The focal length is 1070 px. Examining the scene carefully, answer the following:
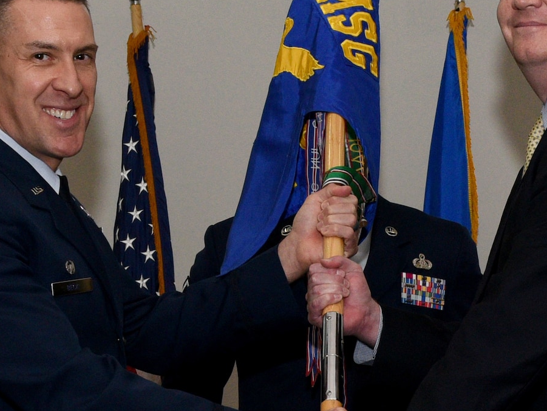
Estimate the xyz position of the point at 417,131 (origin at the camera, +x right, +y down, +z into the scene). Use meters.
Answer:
(0.53, -0.27, 3.88)

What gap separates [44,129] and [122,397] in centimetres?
58

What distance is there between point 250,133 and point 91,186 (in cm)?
59

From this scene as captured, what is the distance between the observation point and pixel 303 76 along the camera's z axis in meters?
2.63

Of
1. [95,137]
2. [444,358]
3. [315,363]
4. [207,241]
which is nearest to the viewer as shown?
[444,358]

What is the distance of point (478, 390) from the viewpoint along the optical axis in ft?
6.01

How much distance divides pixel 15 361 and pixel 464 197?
1.80m

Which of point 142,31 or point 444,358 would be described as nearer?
point 444,358

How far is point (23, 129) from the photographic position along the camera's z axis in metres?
2.18

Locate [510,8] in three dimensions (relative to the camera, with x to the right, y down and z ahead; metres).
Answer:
(0.50, -0.41, 2.23)

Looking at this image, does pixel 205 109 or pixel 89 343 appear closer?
pixel 89 343

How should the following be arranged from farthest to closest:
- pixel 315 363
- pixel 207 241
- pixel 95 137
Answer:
pixel 95 137, pixel 207 241, pixel 315 363

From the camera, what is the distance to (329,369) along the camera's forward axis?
2.22 meters

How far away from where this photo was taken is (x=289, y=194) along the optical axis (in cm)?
266

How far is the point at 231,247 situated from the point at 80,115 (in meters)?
0.59

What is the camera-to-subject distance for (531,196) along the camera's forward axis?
6.46ft

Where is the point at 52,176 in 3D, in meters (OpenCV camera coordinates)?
(-0.45, -0.06, 2.22)

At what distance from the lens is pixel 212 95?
12.7ft

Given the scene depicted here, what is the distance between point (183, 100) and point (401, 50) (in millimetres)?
814

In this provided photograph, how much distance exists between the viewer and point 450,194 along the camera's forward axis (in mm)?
3329

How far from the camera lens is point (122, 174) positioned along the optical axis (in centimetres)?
335

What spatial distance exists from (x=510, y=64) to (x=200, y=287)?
6.02 ft

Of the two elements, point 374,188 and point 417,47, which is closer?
point 374,188
